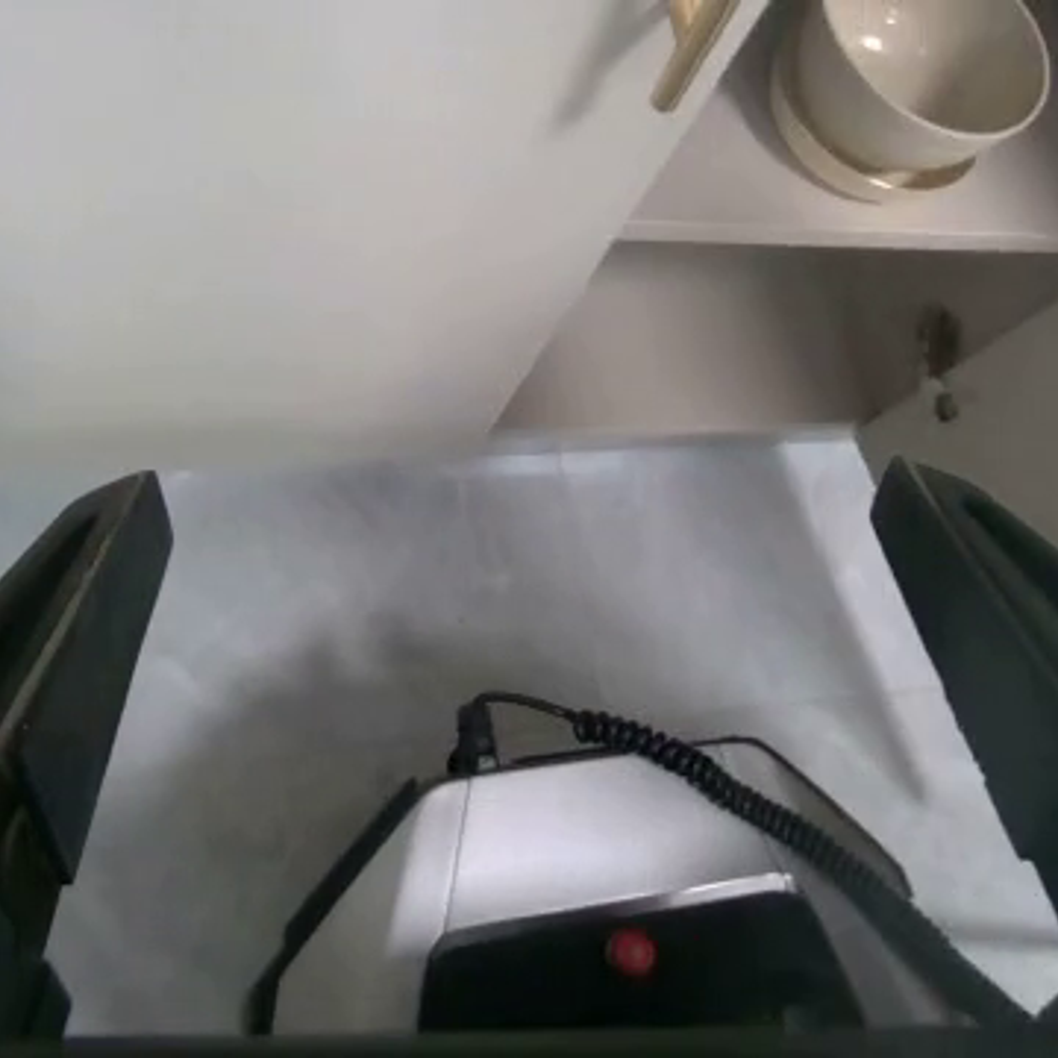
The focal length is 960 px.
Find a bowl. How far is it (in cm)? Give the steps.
Position in the image: (924, 72)
Endpoints: (797, 85), (1047, 85)
Apparent size = 1047 − 797 = 250 px
Real size ≈ 14.3 cm
Depth = focal length × real size / apparent size = 960 × 14.3 / 250 = 54.9 cm
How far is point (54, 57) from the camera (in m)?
0.332
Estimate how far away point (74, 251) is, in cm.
45.2
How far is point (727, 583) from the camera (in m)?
0.962
